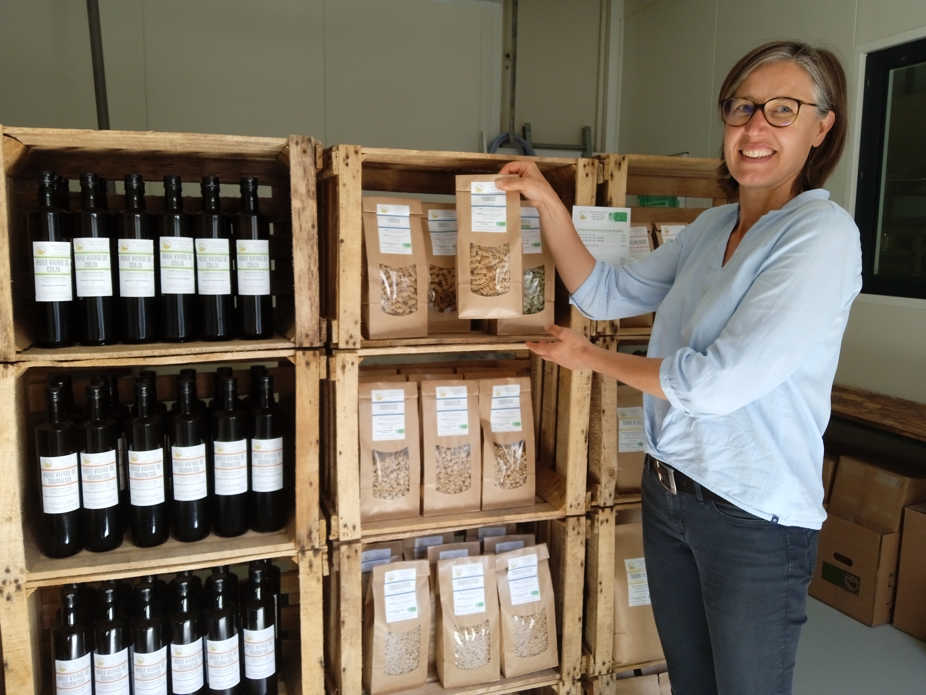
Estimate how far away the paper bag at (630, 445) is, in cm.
170.5
